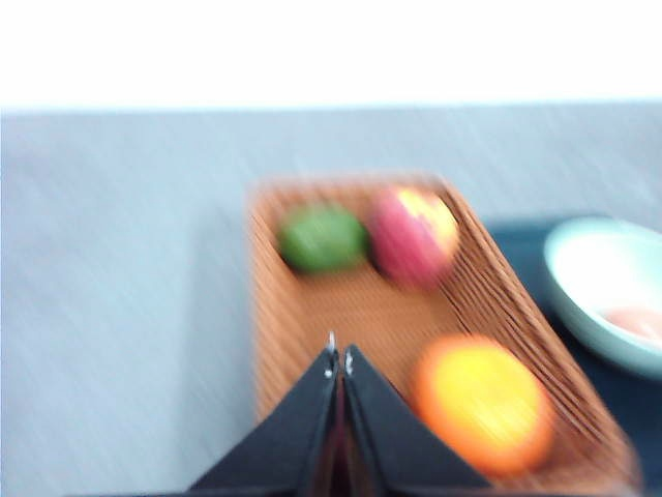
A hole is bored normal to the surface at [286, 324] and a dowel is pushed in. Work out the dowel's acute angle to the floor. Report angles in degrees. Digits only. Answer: 23
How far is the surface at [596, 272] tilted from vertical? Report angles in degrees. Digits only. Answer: 38
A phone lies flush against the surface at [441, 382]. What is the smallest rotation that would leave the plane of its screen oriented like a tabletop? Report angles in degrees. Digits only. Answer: 29
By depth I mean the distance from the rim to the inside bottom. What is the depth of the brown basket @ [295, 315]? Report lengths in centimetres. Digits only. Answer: 6
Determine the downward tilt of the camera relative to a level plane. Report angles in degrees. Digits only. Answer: 40
